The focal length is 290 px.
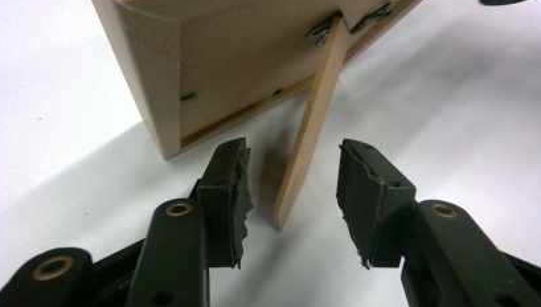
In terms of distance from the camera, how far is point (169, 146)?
12.5 centimetres

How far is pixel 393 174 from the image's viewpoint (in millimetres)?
77

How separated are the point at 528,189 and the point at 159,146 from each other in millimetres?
191

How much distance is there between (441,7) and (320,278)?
0.240m

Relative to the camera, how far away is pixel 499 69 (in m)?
0.203

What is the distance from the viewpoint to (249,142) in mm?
158

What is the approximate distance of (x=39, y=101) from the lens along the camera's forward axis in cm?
16.2

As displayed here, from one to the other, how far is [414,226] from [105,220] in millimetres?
128

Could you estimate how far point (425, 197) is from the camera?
148 mm

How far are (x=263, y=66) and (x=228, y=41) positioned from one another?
0.021 m

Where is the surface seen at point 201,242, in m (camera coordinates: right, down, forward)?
(-0.014, 0.019, 0.059)

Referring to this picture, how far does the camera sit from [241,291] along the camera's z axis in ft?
0.393

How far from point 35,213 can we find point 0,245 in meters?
0.017

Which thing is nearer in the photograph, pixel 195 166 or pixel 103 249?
pixel 103 249

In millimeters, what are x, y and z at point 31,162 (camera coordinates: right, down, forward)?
(-121, 4, 143)

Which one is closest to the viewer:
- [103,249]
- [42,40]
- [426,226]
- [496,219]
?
[426,226]

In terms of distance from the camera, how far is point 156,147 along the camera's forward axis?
0.153 meters

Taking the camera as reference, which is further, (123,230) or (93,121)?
(93,121)

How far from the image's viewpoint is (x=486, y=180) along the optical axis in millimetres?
156

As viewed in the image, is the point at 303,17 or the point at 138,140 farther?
the point at 138,140

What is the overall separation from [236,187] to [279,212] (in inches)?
1.31

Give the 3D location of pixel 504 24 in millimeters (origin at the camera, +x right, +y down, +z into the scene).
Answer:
(188, -104, 231)

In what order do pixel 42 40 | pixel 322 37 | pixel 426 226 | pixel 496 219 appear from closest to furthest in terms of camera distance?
1. pixel 426 226
2. pixel 322 37
3. pixel 496 219
4. pixel 42 40
